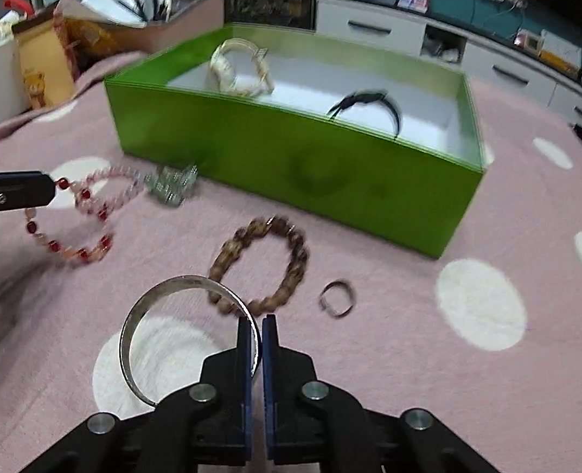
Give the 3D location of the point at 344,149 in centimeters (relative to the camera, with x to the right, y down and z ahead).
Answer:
(3.1, -4.8, 18.2)

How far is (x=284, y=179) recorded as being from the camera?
21.5 cm

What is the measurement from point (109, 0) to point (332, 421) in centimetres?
55.4

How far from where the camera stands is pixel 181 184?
22.9 cm

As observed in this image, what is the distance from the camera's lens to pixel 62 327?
154 mm

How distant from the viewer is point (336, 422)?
6.8cm

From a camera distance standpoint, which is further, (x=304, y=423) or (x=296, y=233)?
(x=296, y=233)

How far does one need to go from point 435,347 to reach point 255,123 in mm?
166

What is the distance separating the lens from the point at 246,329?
0.112 meters

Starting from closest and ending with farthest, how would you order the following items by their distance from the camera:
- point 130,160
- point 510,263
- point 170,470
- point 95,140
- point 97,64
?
point 170,470, point 510,263, point 130,160, point 95,140, point 97,64

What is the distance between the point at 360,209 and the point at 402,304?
6.4 cm

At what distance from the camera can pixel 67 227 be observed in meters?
0.205

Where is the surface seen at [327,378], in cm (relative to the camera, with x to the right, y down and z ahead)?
(1.9, 6.9, 15.3)

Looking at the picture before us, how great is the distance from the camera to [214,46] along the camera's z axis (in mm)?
328

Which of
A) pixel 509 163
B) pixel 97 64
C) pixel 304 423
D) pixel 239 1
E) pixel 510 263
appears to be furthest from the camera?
pixel 239 1

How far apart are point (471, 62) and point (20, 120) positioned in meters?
1.931

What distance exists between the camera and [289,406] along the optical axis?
0.253 ft

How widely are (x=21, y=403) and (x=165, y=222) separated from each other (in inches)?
5.97

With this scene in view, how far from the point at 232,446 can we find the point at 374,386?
107 millimetres

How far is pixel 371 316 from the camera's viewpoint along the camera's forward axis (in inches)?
7.03

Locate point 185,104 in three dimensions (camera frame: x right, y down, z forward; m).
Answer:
(-0.068, -0.088, 0.202)

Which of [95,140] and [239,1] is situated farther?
[239,1]

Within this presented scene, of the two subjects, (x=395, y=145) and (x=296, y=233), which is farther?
(x=296, y=233)
